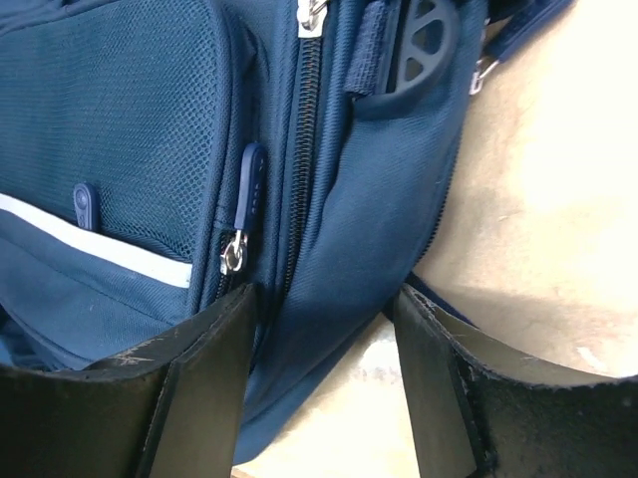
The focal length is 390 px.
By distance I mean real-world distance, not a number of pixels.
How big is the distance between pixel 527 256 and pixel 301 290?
7.8cm

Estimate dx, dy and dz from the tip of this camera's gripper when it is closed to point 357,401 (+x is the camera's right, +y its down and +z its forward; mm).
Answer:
(15, 52, 26)

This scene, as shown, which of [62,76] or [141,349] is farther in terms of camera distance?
[62,76]

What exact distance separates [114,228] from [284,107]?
87mm

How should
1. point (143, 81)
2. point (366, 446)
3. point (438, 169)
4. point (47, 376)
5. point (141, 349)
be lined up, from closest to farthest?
point (47, 376) → point (141, 349) → point (438, 169) → point (143, 81) → point (366, 446)

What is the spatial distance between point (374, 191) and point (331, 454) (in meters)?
0.14

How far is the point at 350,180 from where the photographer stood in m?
0.12

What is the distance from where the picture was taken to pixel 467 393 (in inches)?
2.78

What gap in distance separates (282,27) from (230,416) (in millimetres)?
114

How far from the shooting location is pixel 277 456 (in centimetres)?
20.4

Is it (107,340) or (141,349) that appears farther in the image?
(107,340)

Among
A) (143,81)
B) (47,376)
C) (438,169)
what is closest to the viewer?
(47,376)

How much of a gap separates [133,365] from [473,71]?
0.11 m

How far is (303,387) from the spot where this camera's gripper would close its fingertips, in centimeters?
4.3

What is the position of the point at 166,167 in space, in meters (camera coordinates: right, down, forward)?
(-0.055, -0.027, 0.134)

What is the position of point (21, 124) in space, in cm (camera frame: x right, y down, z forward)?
(-16.1, -6.3, 20.4)

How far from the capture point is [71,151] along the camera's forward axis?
17.4 centimetres

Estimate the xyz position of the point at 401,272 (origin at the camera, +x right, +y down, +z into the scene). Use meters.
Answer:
(0.024, 0.009, 0.130)

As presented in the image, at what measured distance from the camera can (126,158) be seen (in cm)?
14.9

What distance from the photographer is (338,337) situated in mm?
137

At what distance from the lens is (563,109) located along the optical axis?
12.5 centimetres

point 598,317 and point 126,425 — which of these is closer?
point 126,425

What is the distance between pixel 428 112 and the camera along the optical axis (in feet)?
0.35

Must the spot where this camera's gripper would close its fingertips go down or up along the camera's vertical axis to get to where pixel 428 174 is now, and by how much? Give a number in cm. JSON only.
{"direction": "up", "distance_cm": 3.8}

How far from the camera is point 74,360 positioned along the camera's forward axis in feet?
0.56

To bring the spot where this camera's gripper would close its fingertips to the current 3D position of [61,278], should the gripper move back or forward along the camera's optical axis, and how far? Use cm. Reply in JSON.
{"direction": "forward", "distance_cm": 2.9}

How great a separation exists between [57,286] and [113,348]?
5.0 cm
